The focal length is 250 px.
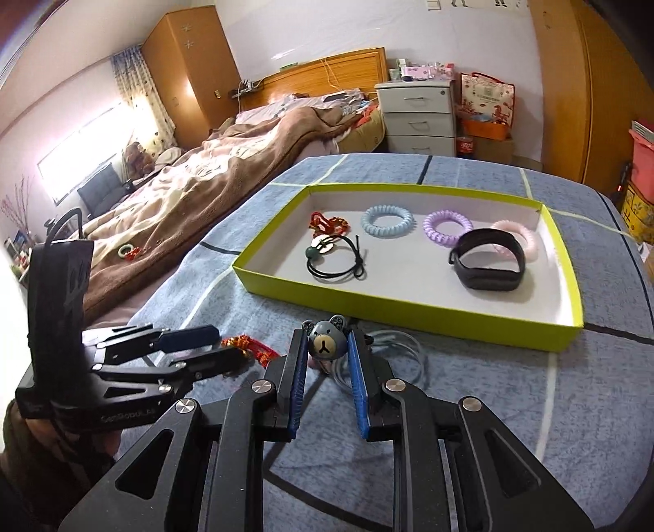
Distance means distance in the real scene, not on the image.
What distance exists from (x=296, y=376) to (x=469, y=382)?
0.112 m

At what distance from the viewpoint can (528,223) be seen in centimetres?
19.2

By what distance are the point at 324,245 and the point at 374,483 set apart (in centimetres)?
20.5

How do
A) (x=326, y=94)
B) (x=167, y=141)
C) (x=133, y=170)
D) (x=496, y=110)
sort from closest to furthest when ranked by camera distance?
(x=496, y=110), (x=326, y=94), (x=133, y=170), (x=167, y=141)

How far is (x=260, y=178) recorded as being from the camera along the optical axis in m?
0.679

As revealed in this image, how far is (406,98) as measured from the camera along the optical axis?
0.996m

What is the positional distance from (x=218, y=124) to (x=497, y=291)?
96.31 inches

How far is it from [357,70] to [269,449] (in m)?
1.903

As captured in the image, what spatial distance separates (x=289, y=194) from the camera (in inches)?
14.50

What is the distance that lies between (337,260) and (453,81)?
1.552 meters

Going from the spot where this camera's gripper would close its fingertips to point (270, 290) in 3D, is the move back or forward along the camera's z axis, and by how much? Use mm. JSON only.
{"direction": "forward", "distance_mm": 77}

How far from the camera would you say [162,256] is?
0.485 m

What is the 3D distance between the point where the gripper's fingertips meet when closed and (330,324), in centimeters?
1.5

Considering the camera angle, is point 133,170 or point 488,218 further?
point 133,170

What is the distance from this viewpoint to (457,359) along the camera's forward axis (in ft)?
0.459

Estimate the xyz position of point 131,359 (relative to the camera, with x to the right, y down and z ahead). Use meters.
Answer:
(-0.157, 0.068, 0.150)

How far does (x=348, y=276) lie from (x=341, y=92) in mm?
1628

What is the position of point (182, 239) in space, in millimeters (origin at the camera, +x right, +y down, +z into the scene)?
(-336, -84, 520)

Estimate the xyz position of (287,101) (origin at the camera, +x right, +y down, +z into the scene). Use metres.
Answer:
(-0.285, -1.313, 1.566)

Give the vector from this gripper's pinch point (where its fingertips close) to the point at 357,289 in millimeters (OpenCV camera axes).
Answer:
(25, -25, 72)

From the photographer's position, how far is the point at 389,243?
231mm

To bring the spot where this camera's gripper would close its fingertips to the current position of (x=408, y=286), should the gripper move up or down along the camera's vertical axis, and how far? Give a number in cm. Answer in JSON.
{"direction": "up", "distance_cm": 2.8}

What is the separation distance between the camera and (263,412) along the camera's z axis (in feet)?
0.225

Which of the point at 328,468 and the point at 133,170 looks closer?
the point at 328,468

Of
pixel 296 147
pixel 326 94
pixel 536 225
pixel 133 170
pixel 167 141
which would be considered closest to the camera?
pixel 536 225

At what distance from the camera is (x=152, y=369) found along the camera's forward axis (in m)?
0.117

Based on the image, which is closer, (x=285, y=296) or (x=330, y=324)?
(x=330, y=324)
